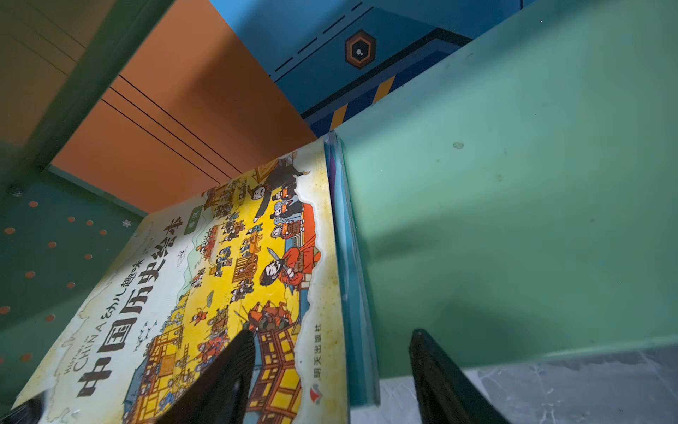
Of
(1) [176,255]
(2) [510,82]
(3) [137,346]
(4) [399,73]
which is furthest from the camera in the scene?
(4) [399,73]

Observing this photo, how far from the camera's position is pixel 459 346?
0.329ft

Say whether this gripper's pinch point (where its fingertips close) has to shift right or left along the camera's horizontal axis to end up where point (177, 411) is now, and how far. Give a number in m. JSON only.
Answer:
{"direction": "left", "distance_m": 0.039}

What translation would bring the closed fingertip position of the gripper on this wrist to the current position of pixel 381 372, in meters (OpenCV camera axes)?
(0.023, 0.023, 0.017)

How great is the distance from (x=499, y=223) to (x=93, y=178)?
80.4 cm

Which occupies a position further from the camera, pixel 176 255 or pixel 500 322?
pixel 176 255

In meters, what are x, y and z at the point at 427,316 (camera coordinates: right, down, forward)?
(0.045, 0.048, 0.112)

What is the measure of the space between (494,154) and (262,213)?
0.551ft

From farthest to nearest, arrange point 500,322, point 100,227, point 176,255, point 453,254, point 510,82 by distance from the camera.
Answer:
point 100,227
point 176,255
point 510,82
point 453,254
point 500,322

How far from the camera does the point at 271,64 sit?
0.36 metres

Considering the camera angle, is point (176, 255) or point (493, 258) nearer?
point (493, 258)

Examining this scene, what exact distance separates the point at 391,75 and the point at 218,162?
387mm

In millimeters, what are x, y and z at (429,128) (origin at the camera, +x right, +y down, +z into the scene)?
(68, -51, 166)

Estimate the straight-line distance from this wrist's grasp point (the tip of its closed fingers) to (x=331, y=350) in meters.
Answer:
0.03

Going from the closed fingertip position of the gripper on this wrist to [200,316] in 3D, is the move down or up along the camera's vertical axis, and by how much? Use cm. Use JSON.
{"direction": "down", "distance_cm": 2.1}

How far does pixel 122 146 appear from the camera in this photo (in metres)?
0.49

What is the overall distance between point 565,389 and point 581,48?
0.20 meters

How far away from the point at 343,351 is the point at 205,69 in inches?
16.57

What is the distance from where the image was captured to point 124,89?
0.40m

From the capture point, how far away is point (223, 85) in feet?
1.28

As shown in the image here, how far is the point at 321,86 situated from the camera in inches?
14.99

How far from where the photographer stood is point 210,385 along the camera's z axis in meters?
0.07

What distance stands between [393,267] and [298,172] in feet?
0.38

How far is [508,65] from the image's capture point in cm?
15.5

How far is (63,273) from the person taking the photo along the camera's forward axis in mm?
244

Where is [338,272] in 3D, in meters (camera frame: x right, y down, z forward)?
(0.004, 0.035, 0.139)

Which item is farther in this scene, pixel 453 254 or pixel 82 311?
pixel 82 311
